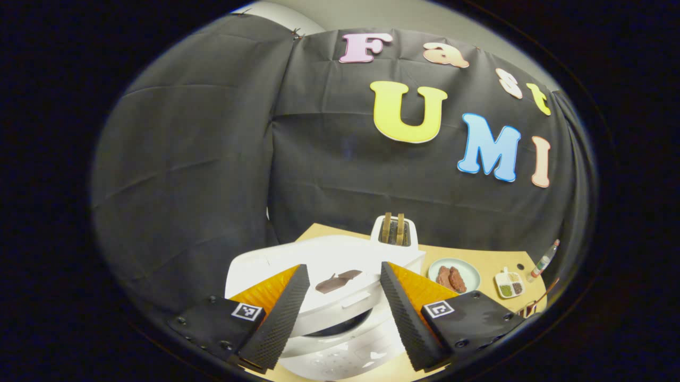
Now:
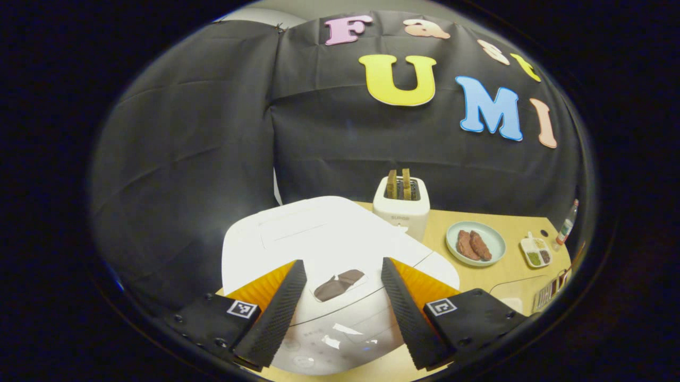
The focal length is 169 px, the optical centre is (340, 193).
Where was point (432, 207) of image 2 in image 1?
[419, 242]
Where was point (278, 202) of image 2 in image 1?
[268, 223]
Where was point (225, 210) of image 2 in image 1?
[217, 225]
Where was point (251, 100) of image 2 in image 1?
[254, 113]
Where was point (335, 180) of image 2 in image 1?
[328, 208]
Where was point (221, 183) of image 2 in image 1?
[215, 198]
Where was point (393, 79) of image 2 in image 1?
[401, 112]
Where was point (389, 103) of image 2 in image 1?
[392, 138]
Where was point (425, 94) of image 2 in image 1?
[429, 131]
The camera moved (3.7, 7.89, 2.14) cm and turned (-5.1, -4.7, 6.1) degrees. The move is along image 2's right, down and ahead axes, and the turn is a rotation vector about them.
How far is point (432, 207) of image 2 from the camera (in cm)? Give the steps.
Same point in image 1: (419, 242)
Lens distortion: too large to triangulate
Depth by eye: about 73.2 cm
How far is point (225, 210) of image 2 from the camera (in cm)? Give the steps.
Same point in image 1: (217, 225)
Lens distortion: too large to triangulate
Depth by eye: about 68.3 cm
